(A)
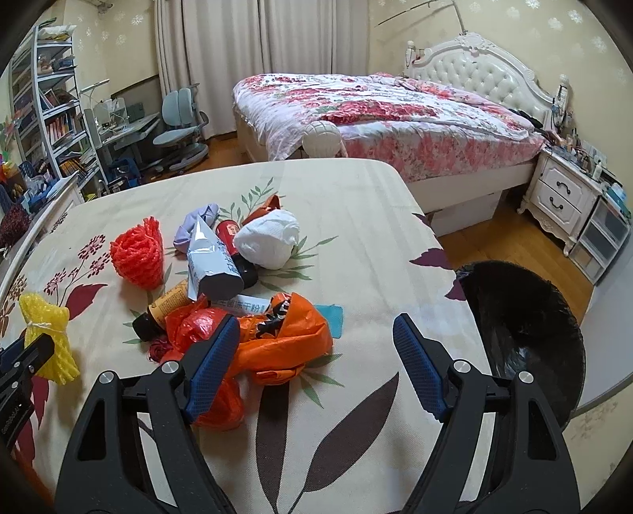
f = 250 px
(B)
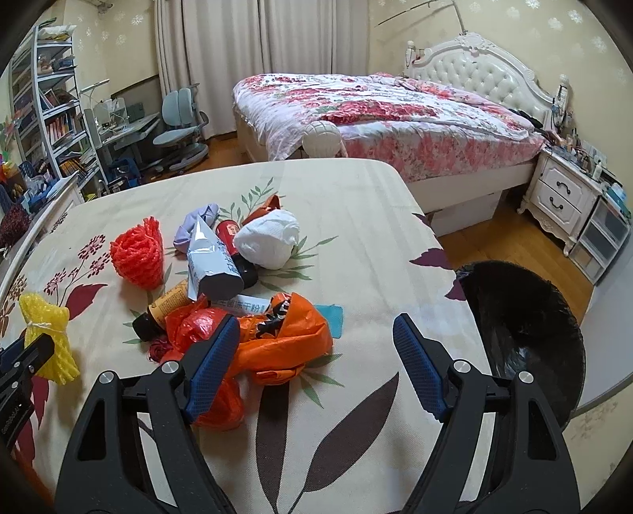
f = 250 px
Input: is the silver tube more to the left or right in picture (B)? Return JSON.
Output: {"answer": "left"}
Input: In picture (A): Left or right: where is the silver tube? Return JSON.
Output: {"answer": "left"}
